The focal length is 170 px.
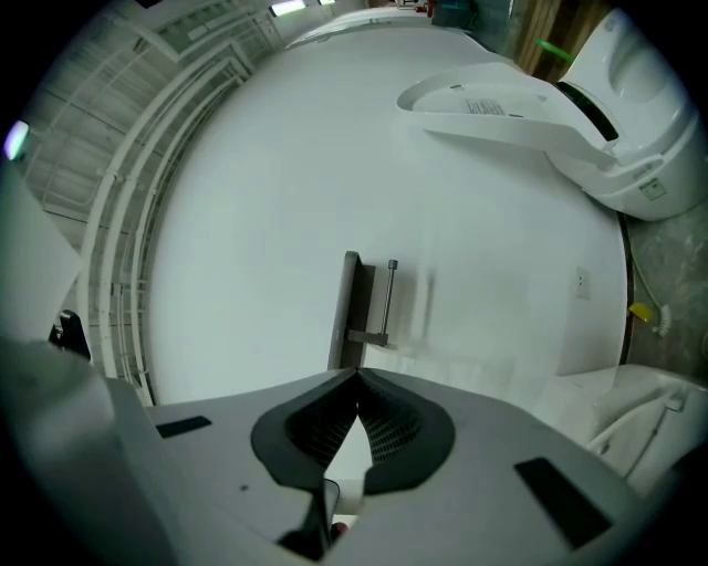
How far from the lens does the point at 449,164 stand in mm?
363

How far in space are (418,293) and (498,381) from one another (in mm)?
298

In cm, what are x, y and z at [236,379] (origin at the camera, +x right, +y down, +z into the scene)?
(-41.3, 32.8, 45.0)

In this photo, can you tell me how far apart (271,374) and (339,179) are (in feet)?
1.950

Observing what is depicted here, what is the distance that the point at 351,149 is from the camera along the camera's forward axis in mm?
434

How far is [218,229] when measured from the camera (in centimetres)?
53.4

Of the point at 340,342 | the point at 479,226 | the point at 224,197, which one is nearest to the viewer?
the point at 340,342

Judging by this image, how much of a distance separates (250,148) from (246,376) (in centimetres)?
92.7

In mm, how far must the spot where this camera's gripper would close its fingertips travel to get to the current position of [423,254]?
320

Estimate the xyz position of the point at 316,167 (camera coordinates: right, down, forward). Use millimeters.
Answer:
(-126, -364, 453)

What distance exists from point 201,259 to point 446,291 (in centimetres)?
87.7

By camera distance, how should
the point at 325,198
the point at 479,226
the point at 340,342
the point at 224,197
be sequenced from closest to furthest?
the point at 340,342 < the point at 479,226 < the point at 325,198 < the point at 224,197

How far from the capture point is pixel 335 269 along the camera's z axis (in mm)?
406

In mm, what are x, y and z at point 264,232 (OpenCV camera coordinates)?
(-288, -160, 471)

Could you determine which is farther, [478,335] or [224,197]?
[224,197]

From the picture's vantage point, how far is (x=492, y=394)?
11.46 inches

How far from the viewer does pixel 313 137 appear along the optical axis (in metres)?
0.474

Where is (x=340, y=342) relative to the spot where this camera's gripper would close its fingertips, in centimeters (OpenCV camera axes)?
(-2.1, 4.4, 16.1)

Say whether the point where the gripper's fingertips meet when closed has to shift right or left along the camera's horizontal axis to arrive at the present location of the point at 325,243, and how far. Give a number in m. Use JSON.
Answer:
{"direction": "left", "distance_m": 0.074}

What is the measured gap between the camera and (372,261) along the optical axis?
380mm

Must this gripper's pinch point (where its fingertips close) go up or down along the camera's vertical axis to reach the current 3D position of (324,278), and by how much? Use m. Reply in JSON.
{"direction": "up", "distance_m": 0.068}

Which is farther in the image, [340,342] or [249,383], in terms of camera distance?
[249,383]

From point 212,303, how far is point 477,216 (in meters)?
0.878

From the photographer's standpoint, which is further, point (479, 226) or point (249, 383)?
point (249, 383)

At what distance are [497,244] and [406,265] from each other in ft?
0.763

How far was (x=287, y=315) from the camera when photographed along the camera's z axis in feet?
1.397

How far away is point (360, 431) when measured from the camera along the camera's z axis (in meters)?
0.351
